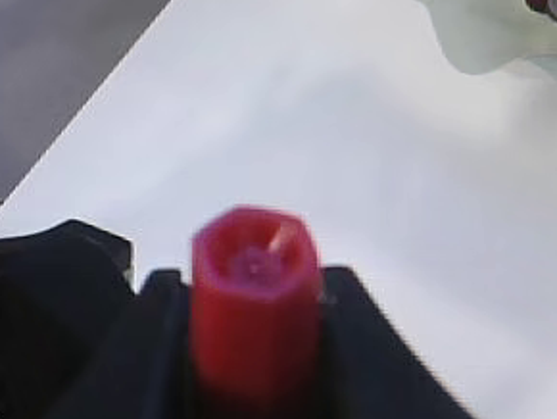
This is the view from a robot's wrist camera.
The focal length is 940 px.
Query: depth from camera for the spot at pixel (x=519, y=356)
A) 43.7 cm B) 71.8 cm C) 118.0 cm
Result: A
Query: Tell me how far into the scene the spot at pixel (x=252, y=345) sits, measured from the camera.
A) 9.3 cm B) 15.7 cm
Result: A
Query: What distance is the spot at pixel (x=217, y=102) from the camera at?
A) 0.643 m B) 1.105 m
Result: A
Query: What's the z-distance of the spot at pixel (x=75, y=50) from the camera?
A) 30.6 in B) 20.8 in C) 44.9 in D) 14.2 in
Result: C
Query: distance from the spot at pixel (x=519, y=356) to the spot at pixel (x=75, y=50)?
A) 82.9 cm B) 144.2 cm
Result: A
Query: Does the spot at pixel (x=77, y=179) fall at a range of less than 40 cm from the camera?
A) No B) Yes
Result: A
